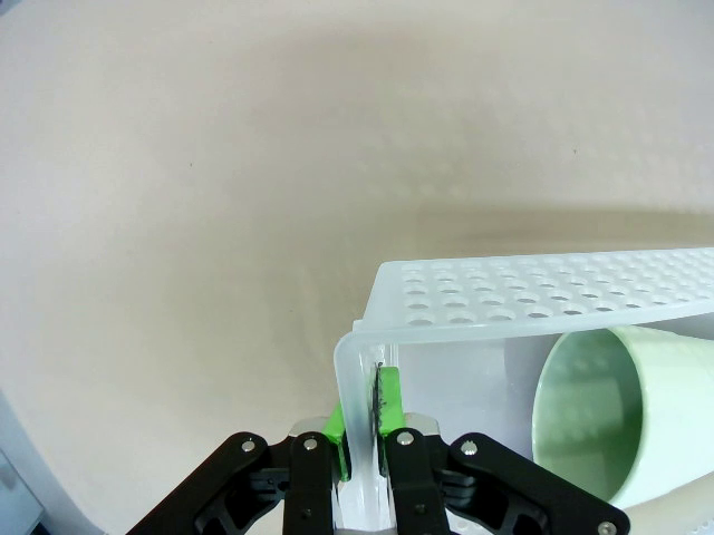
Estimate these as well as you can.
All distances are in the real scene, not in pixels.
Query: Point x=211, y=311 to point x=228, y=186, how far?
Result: Close to 0.073 metres.
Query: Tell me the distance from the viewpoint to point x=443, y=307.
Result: I'd estimate 0.112 metres.
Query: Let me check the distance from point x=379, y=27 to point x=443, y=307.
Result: Straight line: 0.120 metres.
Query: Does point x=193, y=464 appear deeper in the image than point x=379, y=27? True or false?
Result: True.
